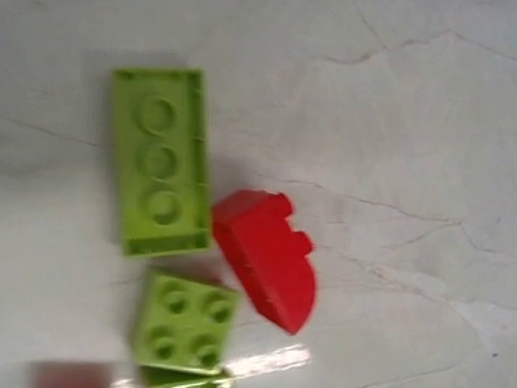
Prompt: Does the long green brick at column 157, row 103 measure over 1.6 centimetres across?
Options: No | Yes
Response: Yes

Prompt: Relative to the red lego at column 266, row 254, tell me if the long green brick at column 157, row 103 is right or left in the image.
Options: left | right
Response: left

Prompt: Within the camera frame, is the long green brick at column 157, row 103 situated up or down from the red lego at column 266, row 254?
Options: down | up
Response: up

